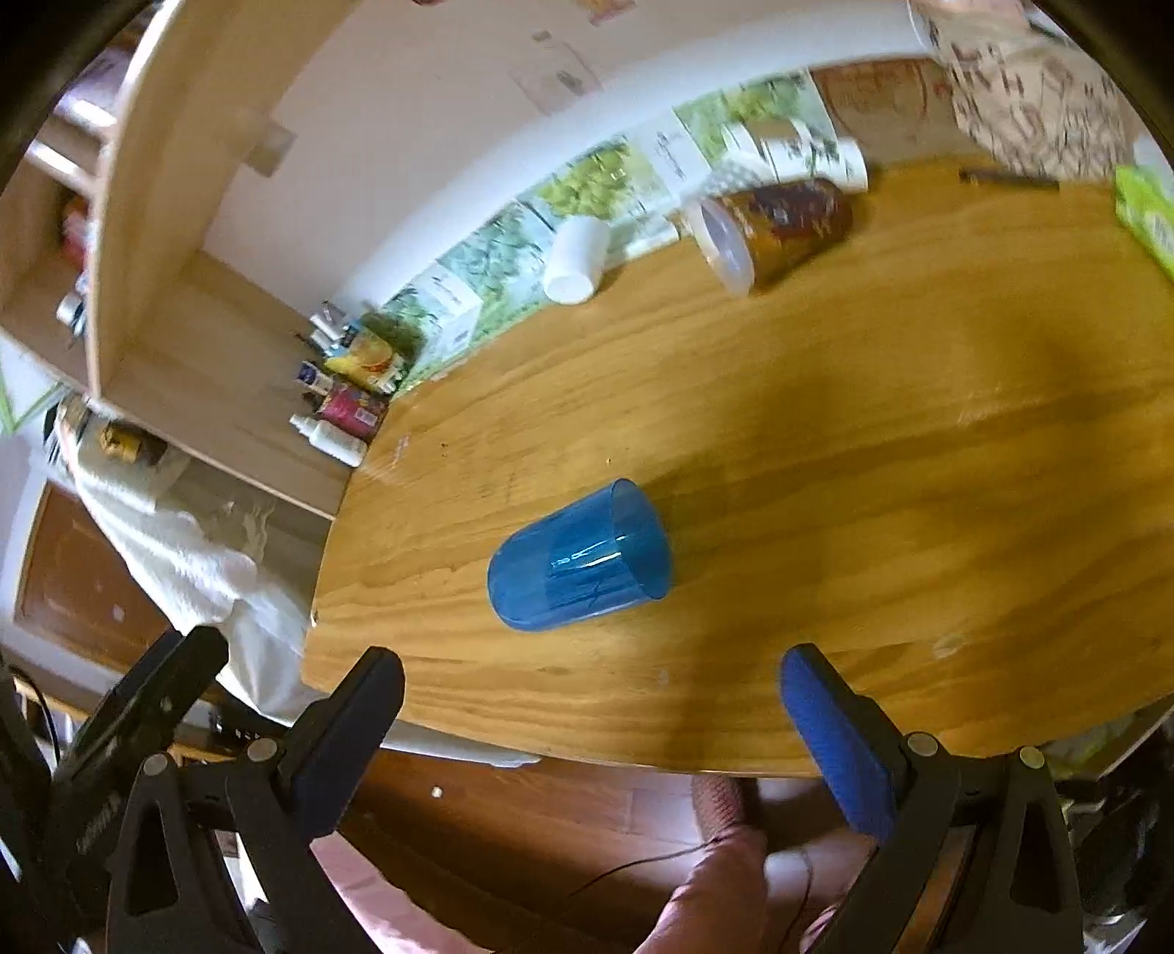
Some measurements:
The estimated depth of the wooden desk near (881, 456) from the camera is 216 mm.
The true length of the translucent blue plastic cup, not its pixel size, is 114 mm.
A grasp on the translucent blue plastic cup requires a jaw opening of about 64 mm.
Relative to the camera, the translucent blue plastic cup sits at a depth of 238 mm.
